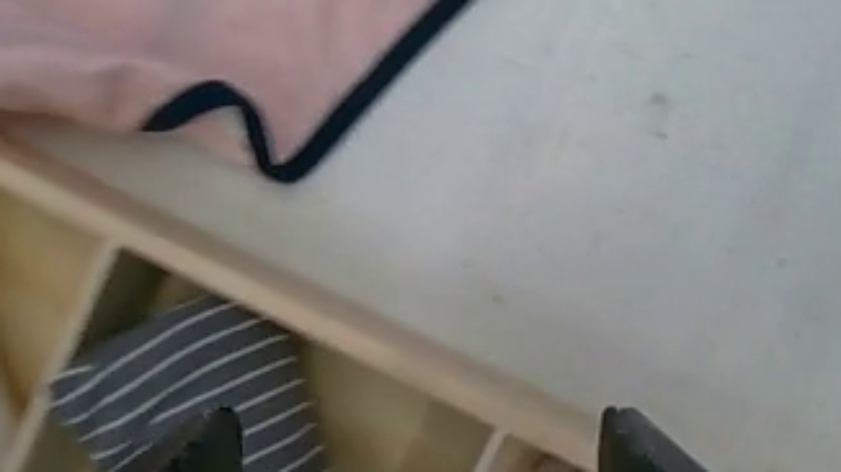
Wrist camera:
In camera coordinates, the tray at [279, 305] has a depth of 25.4 centimeters.
Relative to my fingers, the tray at [279, 305] is on my left.
